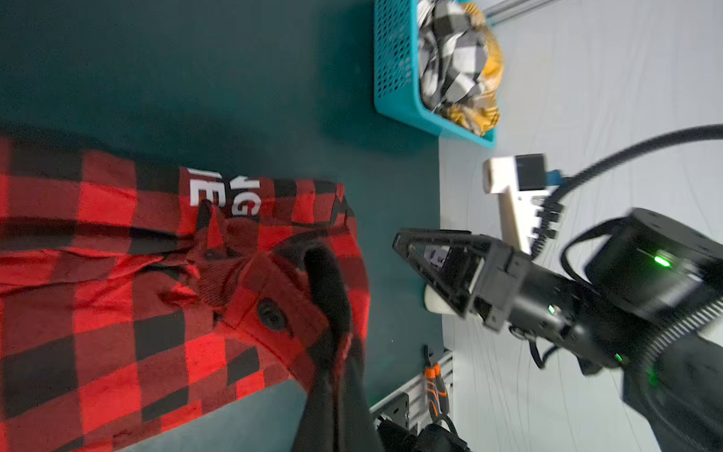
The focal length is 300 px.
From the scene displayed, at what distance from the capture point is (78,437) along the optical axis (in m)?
0.21

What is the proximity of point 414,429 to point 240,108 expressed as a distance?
0.62 m

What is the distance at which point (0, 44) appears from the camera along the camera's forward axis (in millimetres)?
187

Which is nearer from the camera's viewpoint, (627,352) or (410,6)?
(627,352)

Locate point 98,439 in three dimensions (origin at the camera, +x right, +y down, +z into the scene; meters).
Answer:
(-0.211, 0.159, 0.229)

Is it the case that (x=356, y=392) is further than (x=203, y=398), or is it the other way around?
(x=203, y=398)

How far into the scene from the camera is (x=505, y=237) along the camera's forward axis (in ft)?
0.98

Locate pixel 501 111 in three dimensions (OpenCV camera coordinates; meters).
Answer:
(0.294, -0.230, 0.666)

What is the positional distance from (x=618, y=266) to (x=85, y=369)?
0.41 meters

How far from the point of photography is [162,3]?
26.4 cm

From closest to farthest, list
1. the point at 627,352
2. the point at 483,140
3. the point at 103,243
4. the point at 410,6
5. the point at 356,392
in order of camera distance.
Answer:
the point at 356,392
the point at 103,243
the point at 627,352
the point at 410,6
the point at 483,140

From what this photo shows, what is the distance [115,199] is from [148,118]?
0.08m

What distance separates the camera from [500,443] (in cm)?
68.1

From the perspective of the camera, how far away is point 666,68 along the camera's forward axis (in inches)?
20.38

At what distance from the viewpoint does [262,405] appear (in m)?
0.36

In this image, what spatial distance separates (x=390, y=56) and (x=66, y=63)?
0.40 meters

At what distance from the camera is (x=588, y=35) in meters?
0.57
